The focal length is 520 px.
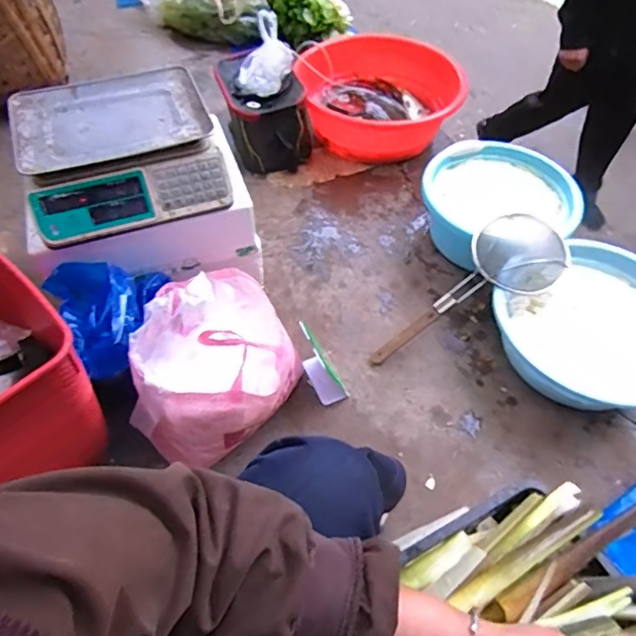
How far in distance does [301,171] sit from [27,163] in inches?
29.06

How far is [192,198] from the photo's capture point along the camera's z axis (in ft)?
3.002

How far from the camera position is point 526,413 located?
1.008 meters

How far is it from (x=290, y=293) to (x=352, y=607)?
87.7cm

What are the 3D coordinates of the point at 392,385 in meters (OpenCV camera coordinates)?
(0.150, 0.136, 1.039)

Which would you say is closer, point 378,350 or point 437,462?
point 437,462

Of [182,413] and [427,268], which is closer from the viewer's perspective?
[182,413]

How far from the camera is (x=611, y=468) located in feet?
3.166

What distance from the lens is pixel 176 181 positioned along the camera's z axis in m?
0.904

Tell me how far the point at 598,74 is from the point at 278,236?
139.1cm

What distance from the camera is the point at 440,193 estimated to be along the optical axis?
1.211 m

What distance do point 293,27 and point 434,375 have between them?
1.306 m

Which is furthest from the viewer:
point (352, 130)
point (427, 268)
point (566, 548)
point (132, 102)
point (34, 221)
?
point (352, 130)

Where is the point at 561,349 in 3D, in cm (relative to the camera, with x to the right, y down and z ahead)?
(47.0, 6.1, 99.8)

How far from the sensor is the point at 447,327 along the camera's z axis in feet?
3.686

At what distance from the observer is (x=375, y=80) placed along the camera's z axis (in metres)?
1.600

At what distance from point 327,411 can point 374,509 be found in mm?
558

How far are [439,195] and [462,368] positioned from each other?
420 millimetres

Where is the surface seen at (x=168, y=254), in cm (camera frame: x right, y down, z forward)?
(-28.3, -12.2, 98.1)

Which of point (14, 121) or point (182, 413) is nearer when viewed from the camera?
point (182, 413)

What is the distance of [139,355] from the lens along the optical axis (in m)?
0.828

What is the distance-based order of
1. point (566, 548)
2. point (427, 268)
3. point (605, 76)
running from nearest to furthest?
1. point (566, 548)
2. point (427, 268)
3. point (605, 76)

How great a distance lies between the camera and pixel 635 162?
2.397 m
